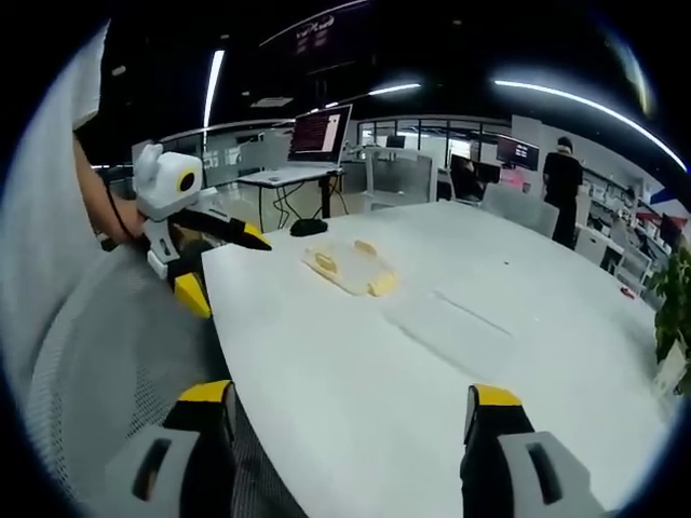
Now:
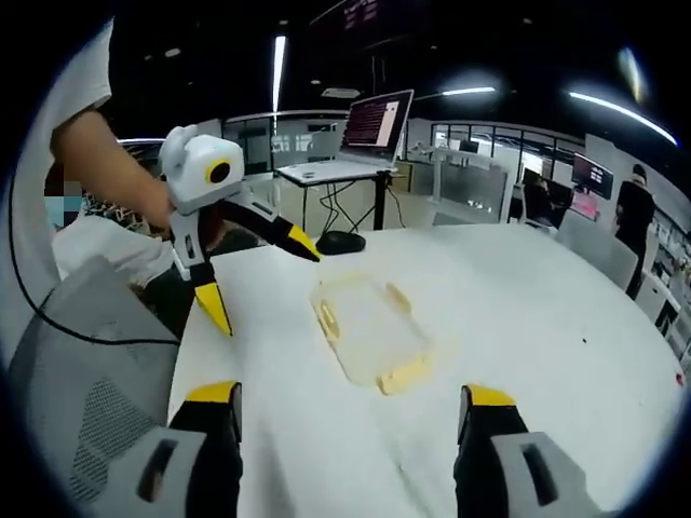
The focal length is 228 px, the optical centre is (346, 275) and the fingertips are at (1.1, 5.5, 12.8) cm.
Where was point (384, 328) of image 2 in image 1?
[362, 265]
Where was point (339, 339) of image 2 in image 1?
[336, 273]
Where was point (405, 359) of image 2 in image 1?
[381, 278]
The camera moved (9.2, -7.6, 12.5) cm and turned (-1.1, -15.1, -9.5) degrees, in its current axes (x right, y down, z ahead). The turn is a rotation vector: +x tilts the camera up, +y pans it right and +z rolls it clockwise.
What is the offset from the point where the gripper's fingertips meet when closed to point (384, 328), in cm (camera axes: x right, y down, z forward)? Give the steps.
In image 1: (362, 265)
Lens distortion: small
With the camera's turn undone = (362, 265) rotated by (1.1, 15.1, 9.5) degrees = (427, 268)
Disparity in y = 268 - 328 = -60 px
Pixels from centre = 268 - 275 = -7 px
Depth = (focal length × move down - pixels from centre × move ahead) / disparity = (228 × (-7.6) - (-7) × 12.5) / (-60) = (-1732.8 - (-87.5)) / (-60) = -1645.3 / (-60) = 27.4 cm
Right of the camera ≈ 4.7 cm
Down from the camera ≈ 6.5 cm
Offset = (right, down, depth) - fingertips = (4.7, 6.5, 27.4) - (1.1, 5.5, 12.8) = (3.6, 1.0, 14.6) cm
Between the fingers? no
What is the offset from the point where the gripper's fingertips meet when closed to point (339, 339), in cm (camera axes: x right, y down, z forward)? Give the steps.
In image 1: (336, 273)
Lens distortion: small
With the camera's turn undone = (336, 273) rotated by (1.1, 15.1, 9.5) degrees = (398, 272)
Disparity in y = 272 - 339 = -67 px
Pixels from centre = 272 - 275 = -3 px
Depth = (focal length × move down - pixels from centre × move ahead) / disparity = (228 × (-7.6) - (-3) × 12.5) / (-67) = (-1732.8 - (-37.5)) / (-67) = -1695.3 / (-67) = 25.3 cm
Right of the camera = (x - centre x) × depth / focal length = (339 - 346) × 25.3 / 228 = -0.8 cm
Down from the camera = (y - centre y) × depth / focal length = (339 - 275) × 25.3 / 228 = 7.1 cm
Offset = (right, down, depth) - fingertips = (-0.8, 7.1, 25.3) - (1.1, 5.5, 12.8) = (-1.9, 1.6, 12.5) cm
Between the fingers? no
